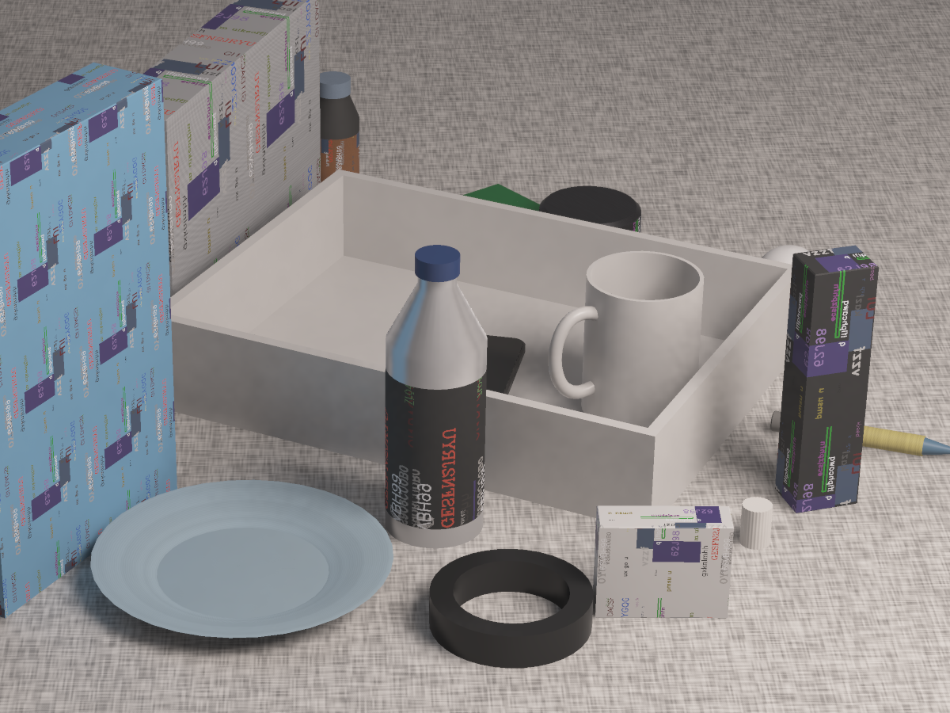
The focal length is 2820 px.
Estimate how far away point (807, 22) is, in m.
2.833
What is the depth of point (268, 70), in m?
2.232
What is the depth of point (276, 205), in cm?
229.8
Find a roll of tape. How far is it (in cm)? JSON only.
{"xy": [506, 637], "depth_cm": 177.9}
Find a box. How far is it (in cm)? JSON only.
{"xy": [826, 378], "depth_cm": 192.3}
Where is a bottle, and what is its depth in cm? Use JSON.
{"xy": [435, 409], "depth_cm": 186.9}
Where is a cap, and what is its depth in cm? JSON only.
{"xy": [756, 523], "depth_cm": 191.4}
